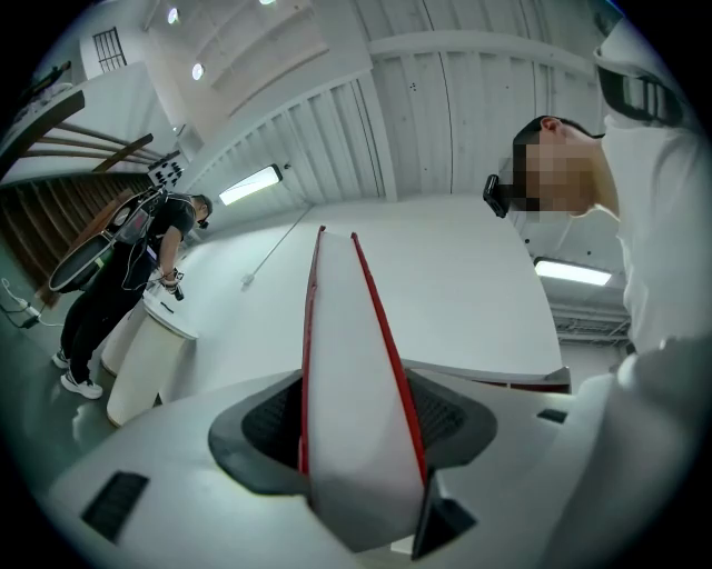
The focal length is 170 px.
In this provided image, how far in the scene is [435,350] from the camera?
61.7 centimetres

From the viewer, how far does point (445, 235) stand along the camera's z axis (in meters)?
1.024

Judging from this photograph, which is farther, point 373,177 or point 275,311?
point 373,177

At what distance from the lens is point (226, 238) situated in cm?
246.6

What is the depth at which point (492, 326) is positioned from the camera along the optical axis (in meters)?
0.593

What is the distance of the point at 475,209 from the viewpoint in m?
1.121

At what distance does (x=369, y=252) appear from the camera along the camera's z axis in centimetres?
111.0

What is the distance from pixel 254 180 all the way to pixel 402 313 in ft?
6.580

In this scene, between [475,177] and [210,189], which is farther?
[210,189]

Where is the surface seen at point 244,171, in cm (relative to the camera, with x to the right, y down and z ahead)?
(-154.9, -158.3, 183.0)

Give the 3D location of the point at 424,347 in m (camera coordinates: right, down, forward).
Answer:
(0.286, 0.260, 0.640)

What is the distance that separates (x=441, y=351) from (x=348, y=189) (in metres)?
1.786

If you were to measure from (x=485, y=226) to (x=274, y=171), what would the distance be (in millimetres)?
1905

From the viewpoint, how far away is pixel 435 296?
0.773m

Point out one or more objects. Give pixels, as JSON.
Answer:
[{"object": "book", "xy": [352, 411]}]

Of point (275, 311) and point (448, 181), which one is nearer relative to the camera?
point (275, 311)

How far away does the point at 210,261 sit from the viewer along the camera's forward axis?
2.028 metres

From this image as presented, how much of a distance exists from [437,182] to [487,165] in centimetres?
48.8
